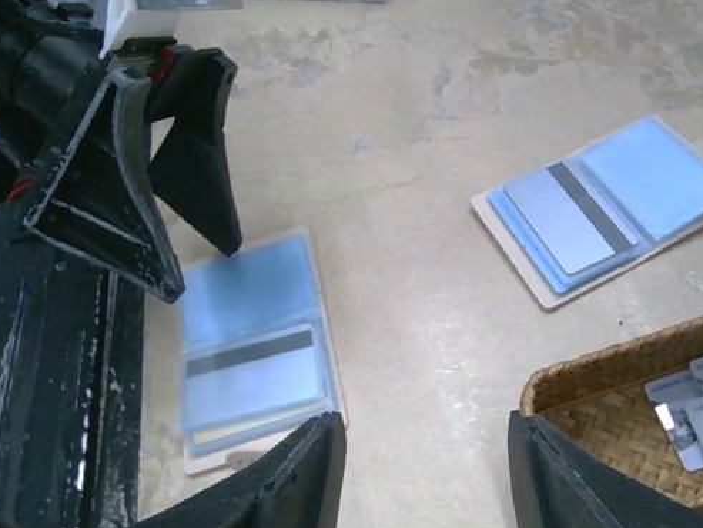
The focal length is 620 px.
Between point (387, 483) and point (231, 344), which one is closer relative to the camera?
point (387, 483)

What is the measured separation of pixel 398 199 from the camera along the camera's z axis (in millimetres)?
467

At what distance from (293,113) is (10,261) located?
25.4 cm

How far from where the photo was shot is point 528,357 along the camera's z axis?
1.210ft

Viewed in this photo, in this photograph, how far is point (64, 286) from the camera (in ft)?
1.638

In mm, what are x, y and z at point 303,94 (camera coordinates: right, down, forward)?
(-40, -147, 563)

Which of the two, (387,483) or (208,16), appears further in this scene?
(208,16)

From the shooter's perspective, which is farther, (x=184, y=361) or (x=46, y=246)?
(x=46, y=246)

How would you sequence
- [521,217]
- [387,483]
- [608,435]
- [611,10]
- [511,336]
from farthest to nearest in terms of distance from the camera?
[611,10], [521,217], [511,336], [387,483], [608,435]

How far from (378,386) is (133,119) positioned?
0.201 metres

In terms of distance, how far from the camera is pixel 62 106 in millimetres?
348

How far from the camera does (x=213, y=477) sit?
383 mm

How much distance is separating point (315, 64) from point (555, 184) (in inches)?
10.48

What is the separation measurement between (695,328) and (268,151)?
14.24 inches

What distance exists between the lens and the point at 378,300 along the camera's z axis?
1.384ft

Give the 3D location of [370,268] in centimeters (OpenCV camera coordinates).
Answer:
(1.4, 0.4, 43.8)

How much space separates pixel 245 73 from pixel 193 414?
33.6 cm

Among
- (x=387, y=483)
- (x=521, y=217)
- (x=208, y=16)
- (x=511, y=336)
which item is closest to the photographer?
(x=387, y=483)

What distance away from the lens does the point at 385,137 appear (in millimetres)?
507

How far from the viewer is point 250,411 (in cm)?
38.7

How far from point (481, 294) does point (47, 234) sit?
9.86 inches

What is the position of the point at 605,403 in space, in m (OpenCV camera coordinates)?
(0.146, 0.080, 0.337)

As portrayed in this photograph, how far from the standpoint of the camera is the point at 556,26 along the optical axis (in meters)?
0.531
